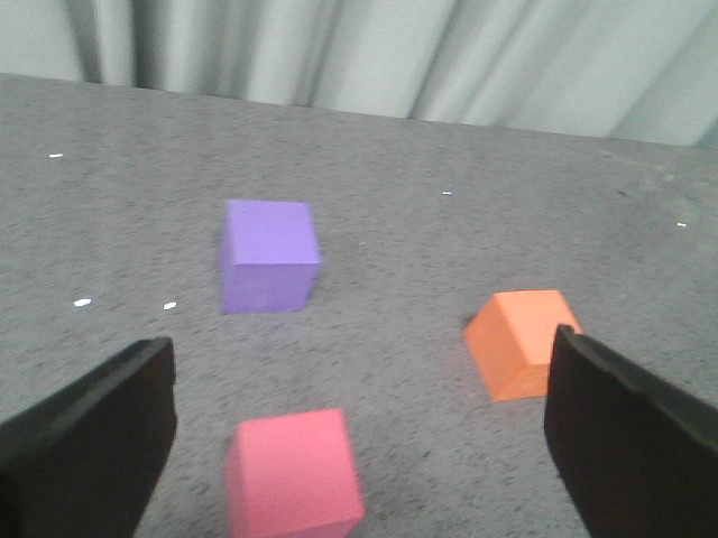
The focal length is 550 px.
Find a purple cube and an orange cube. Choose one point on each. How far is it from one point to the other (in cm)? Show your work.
Purple cube: pixel (270, 258), depth ≈ 37.9 cm
Orange cube: pixel (509, 335), depth ≈ 40.4 cm
Difference in the image plane ≈ 18.0 cm
Depth difference = 40.4 − 37.9 = 2.5 cm
Straight-line distance = √(difference in the image plane² + depth difference²) = √(18.0² + 2.5²) = 18.2 cm
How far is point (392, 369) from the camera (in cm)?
41.9
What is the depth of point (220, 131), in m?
0.544
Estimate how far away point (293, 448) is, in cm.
29.9
